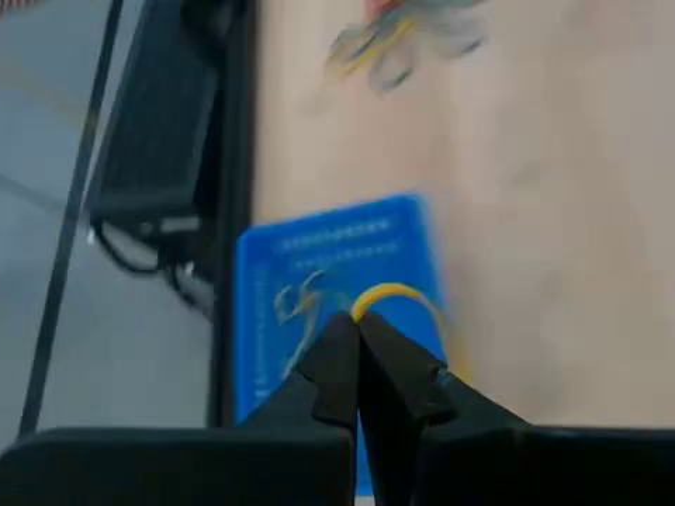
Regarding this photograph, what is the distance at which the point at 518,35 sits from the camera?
1.148ft

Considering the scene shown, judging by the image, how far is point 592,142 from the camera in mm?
303

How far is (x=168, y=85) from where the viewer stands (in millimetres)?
862

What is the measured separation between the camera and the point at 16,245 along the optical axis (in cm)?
167.0

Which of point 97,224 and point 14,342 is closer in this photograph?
point 97,224

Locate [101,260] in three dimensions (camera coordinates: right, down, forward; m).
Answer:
(-0.804, 0.027, 1.513)

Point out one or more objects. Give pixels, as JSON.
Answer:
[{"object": "yellow rubber band", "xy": [393, 290]}]

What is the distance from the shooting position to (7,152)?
6.209ft

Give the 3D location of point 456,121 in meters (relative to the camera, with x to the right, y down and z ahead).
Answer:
(0.087, -0.096, 0.338)

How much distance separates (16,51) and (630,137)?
2.723 meters

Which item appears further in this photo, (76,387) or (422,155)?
(76,387)

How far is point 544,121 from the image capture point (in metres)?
0.318

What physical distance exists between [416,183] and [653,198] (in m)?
0.143

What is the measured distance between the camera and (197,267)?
100.6 cm

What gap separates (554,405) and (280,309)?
17.2 cm

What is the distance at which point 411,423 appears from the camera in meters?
0.066

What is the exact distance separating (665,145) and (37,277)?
182.2cm

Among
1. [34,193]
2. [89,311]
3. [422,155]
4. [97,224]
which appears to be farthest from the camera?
[34,193]
